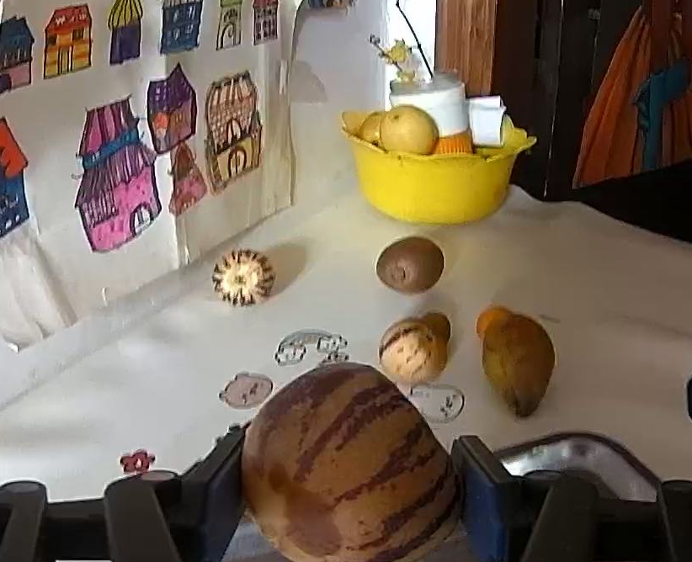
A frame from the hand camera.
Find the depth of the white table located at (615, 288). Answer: 57.5 cm
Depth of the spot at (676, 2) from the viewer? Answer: 105.2 cm
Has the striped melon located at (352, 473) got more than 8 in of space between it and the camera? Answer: no
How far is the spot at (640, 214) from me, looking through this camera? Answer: 127.0 cm
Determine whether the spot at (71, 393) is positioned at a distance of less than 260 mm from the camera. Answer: no
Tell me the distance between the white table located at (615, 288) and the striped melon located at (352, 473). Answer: 52.6 cm
